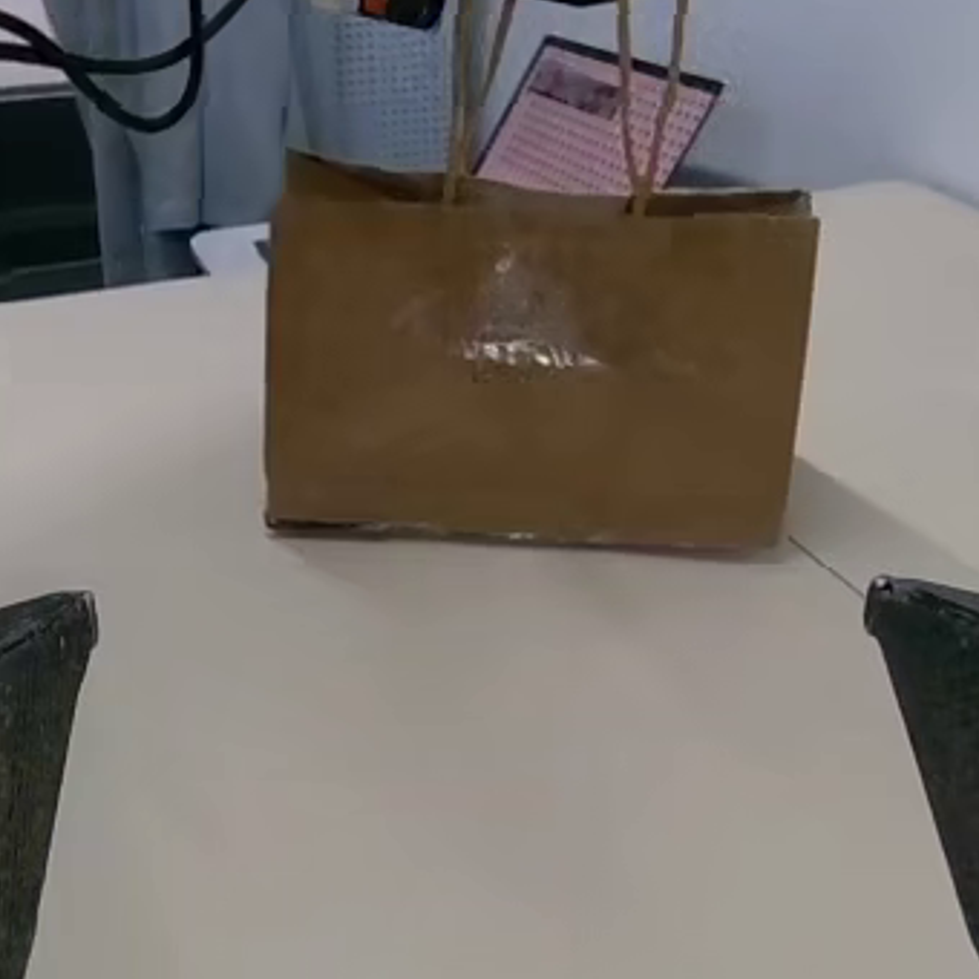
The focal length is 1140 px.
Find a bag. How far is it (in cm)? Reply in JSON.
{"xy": [525, 364], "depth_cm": 42.1}
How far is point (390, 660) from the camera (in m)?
0.383
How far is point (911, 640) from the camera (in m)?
0.096
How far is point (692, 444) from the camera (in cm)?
42.6
